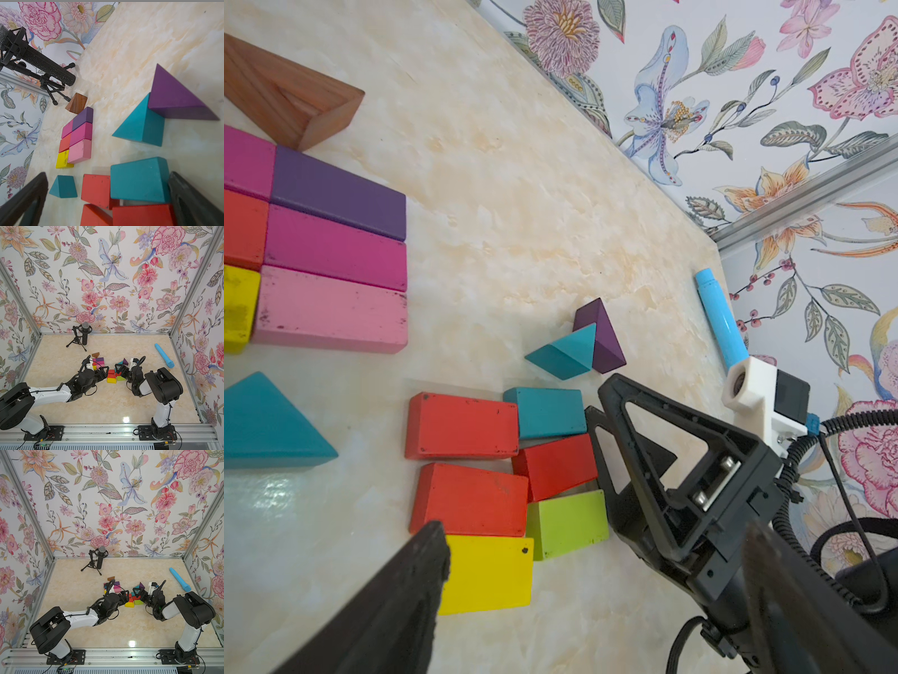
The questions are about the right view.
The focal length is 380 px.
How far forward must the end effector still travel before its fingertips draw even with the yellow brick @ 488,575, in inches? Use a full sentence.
Ignoring sideways offset, the yellow brick @ 488,575 is ahead of the fingertips along the gripper's pointing direction by 2.1 in.

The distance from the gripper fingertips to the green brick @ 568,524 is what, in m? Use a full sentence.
Measured at the fingertips, my distance to the green brick @ 568,524 is 0.153 m.

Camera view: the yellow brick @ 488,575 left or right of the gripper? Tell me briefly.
Measured against the claw, the yellow brick @ 488,575 lies left.

